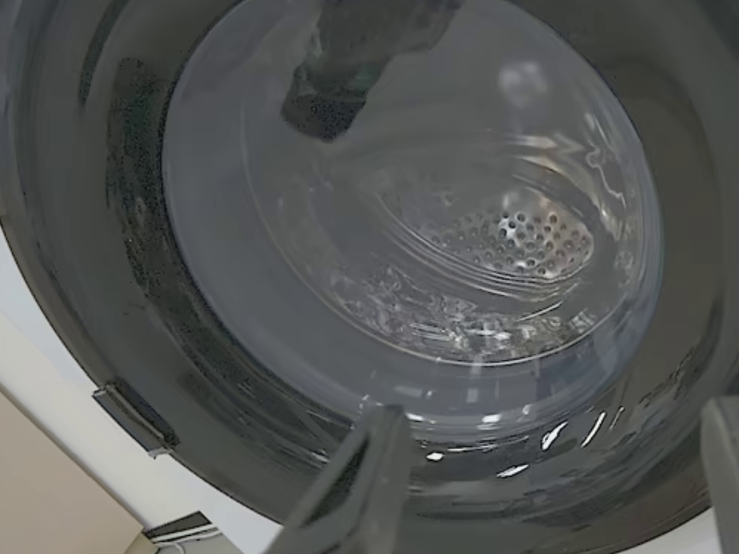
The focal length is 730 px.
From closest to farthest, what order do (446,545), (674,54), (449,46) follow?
(674,54), (449,46), (446,545)

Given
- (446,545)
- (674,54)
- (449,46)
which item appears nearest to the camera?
(674,54)

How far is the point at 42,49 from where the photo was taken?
1.278 ft

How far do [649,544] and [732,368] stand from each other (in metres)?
0.168

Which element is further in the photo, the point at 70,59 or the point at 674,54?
the point at 70,59

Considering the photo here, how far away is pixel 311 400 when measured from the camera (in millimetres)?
495

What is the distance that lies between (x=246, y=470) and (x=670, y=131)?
1.165 feet

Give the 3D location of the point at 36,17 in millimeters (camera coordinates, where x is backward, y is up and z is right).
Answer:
(-378, 121, -151)

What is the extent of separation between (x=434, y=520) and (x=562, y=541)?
0.085 meters

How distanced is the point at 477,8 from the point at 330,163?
0.436ft

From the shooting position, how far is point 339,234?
45.6cm

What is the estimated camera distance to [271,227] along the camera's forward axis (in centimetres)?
46.5

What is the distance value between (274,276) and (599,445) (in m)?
0.228

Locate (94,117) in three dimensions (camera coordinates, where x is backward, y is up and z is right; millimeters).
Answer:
(-413, 81, -137)

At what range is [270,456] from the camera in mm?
501

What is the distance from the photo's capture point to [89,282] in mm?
468

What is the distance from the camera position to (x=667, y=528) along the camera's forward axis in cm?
39.8

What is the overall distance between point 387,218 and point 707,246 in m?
0.193

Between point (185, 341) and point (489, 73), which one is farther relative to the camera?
point (185, 341)

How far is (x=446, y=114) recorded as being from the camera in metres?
0.392

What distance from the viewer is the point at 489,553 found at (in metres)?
0.461

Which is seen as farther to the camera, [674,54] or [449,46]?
[449,46]

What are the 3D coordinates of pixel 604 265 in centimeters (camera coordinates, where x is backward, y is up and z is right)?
(-38.1, 0.6, 12.9)
